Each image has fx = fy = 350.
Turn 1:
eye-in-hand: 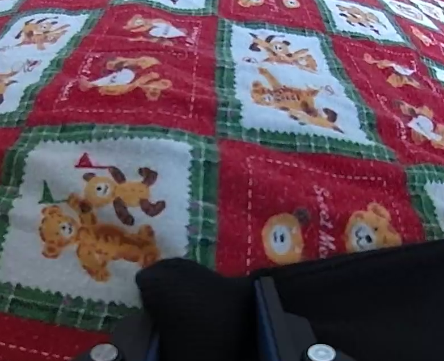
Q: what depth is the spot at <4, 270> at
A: I'd say 4.1 in.
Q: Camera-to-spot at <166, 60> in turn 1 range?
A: 8.0 in from the camera.
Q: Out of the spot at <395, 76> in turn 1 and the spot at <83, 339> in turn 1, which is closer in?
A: That would be the spot at <83, 339> in turn 1.
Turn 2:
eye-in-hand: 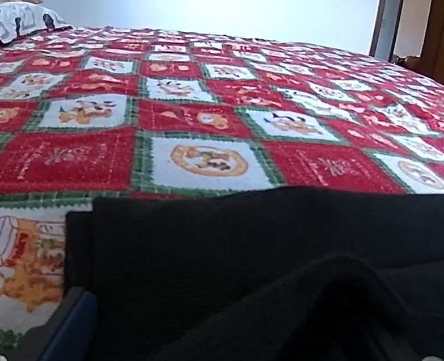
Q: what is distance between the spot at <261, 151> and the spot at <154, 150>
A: About 3.1 in, straight-line.
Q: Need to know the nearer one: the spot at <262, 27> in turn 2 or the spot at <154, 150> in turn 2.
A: That's the spot at <154, 150> in turn 2.
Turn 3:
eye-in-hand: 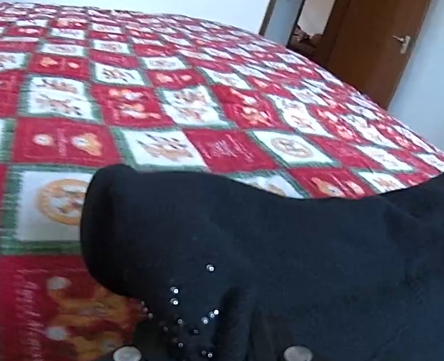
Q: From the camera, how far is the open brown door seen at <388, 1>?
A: Estimated at 92.3 in.
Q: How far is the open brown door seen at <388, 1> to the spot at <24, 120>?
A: I get 115.7 in.
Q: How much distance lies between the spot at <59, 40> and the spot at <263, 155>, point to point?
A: The distance is about 19.5 in.
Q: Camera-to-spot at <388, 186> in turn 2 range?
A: That's 9.6 in.
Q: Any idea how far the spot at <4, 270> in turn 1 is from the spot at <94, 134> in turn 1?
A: Estimated: 2.8 in.
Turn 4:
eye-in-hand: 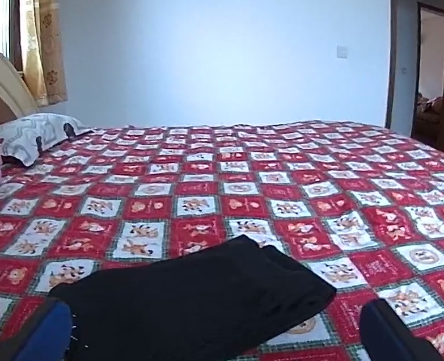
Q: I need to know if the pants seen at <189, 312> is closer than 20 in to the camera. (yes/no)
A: yes
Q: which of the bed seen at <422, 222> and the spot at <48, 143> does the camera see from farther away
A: My answer is the spot at <48, 143>.
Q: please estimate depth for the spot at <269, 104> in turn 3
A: Estimated at 21.9 in.
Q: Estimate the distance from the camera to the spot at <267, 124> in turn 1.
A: 6.7 in, roughly.
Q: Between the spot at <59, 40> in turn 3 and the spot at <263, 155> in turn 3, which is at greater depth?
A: I think the spot at <59, 40> in turn 3.
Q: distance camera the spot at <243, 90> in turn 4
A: Approximately 97.3 in.
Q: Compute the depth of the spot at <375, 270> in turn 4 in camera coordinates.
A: Approximately 18.8 in.
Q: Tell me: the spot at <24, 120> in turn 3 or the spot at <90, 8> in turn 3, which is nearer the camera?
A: It looks like the spot at <24, 120> in turn 3 is nearer.
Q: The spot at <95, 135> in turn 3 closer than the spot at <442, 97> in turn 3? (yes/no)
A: yes
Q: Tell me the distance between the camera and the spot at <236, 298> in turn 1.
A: Its depth is about 4.0 in.
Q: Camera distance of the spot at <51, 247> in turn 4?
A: I'd say 20.0 in.
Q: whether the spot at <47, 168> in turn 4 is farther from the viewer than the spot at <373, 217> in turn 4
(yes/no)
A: yes
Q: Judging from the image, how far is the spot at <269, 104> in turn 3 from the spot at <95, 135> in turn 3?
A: 12.7 in
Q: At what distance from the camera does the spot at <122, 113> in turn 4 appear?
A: About 95.5 in from the camera.
